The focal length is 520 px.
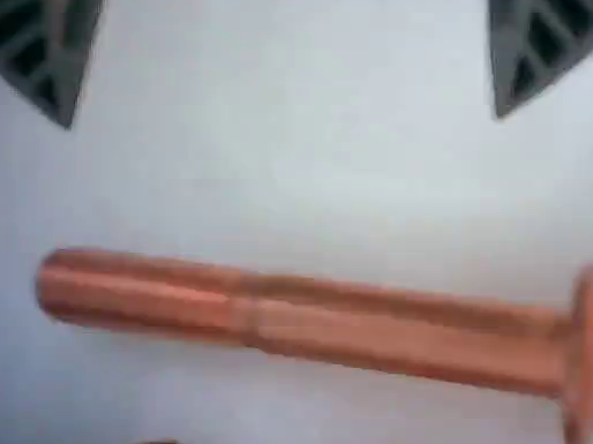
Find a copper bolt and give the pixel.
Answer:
(325, 331)

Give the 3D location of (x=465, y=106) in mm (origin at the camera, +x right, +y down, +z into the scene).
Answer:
(54, -37, 165)

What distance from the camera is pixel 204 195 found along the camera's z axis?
16.5cm

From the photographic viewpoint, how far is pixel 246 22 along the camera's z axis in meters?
0.156

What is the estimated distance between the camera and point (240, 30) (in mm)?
156

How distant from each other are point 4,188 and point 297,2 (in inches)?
4.12

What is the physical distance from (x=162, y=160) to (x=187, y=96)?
0.021m

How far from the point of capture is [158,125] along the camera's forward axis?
16.0 cm

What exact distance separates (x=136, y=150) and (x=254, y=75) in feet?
0.140

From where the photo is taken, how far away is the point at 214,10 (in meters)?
0.155

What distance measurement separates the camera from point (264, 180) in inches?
6.52

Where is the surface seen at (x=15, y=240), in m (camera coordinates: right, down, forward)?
(-0.087, 0.006, 0.165)

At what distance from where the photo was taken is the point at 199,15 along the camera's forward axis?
15.5cm

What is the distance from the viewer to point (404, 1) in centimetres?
15.7
